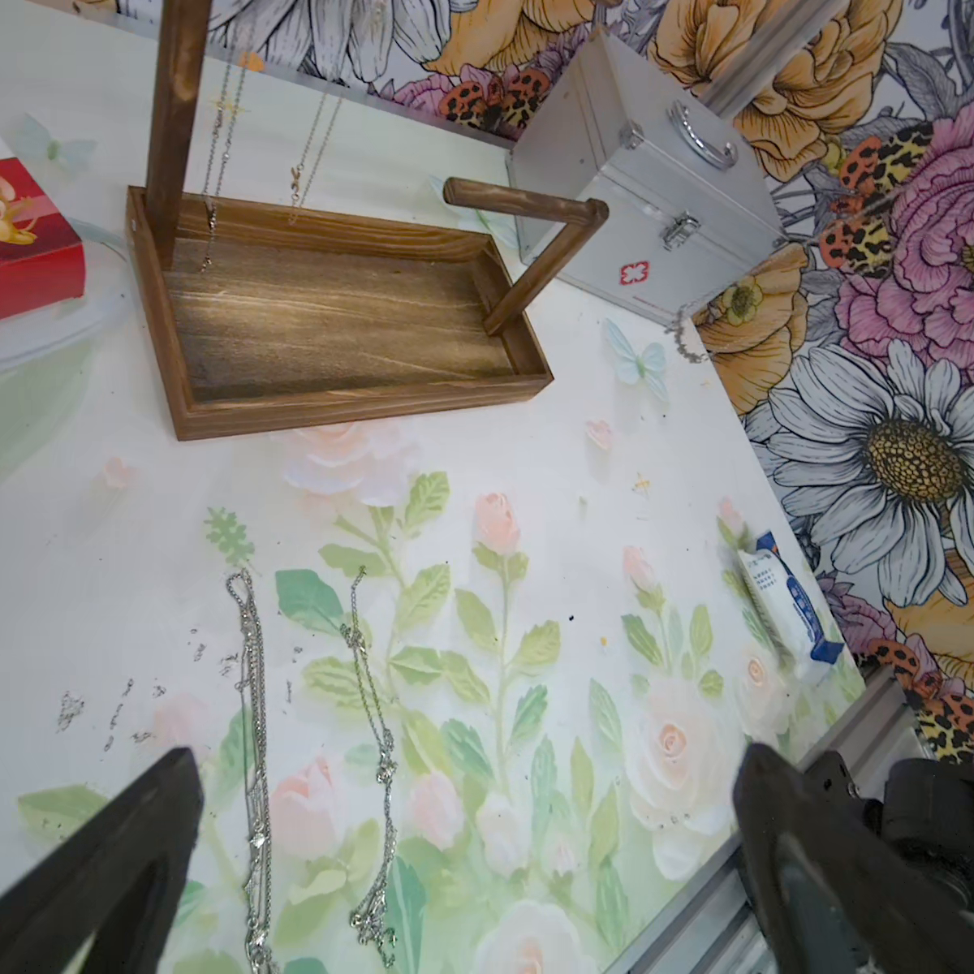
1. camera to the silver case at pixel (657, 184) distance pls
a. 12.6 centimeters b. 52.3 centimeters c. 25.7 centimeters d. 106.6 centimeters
b. 52.3 centimeters
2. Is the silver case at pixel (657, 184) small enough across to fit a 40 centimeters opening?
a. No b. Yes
b. Yes
